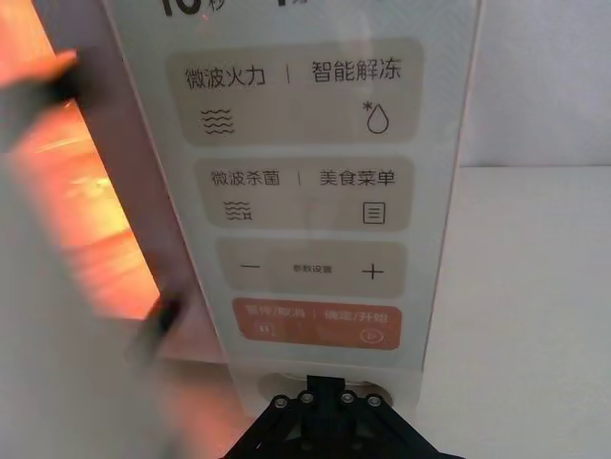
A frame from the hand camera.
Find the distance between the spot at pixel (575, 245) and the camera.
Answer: 29.0 centimeters
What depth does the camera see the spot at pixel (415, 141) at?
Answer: 9.0 centimeters
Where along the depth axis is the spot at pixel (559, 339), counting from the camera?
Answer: 22.6 centimeters
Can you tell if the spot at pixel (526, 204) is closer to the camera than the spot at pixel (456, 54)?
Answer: no
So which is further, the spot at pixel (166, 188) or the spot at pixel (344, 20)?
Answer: the spot at pixel (166, 188)
